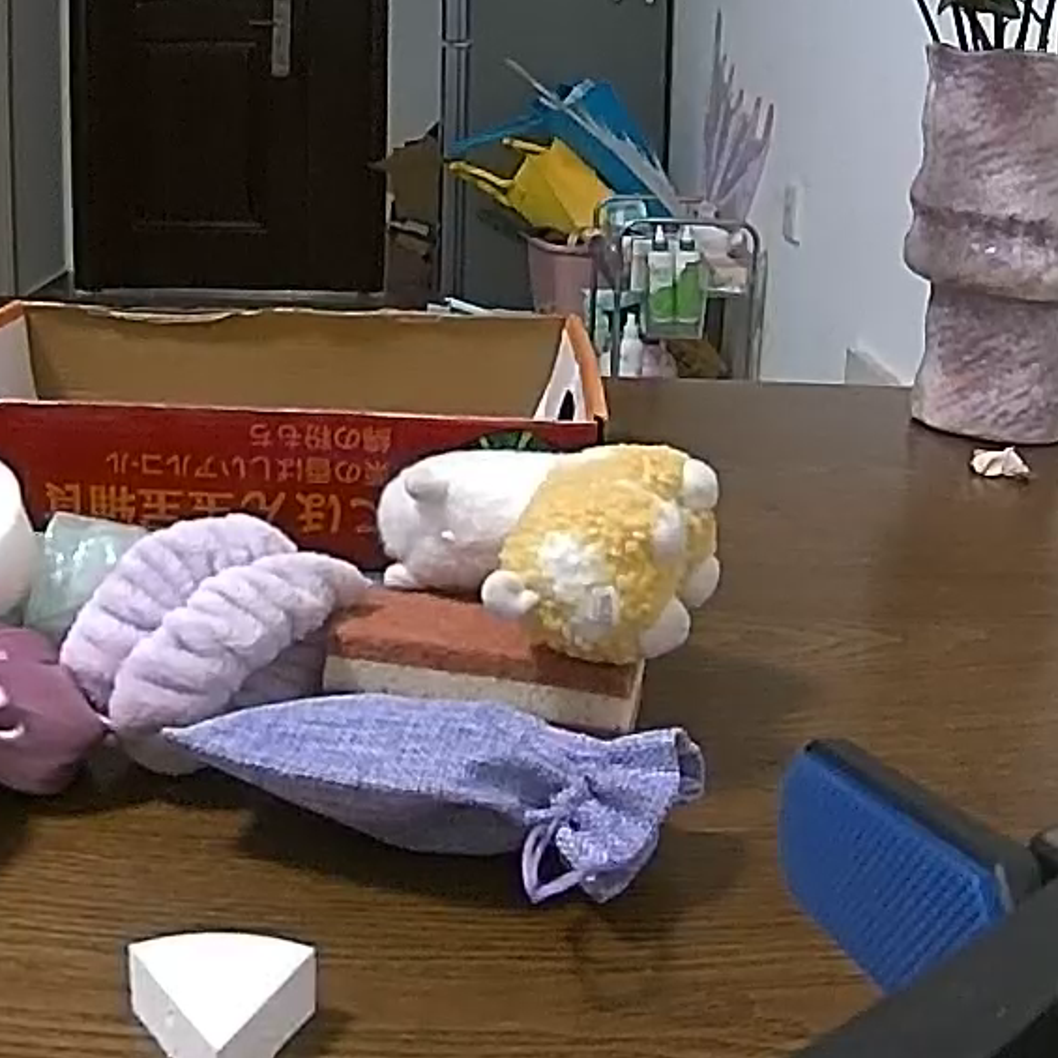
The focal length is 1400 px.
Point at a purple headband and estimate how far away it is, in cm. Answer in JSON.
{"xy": [199, 626], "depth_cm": 41.2}
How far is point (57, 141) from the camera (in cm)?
506.0
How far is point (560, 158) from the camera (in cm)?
298.4
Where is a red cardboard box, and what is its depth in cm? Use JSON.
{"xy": [218, 429], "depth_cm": 58.6}
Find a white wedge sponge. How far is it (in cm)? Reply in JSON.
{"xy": [227, 1010], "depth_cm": 29.0}
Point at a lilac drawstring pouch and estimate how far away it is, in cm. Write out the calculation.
Pixel: (442, 766)
Edge pixels: (178, 753), (664, 823)
Size in the image = √((664 − 178)² + (823 − 753)²) = 491 px
True size ≈ 13.3 cm
Depth = focal length × true size ÷ size in the image = 1400 × 13.3 ÷ 491 = 37.9 cm
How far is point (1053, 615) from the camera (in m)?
0.541
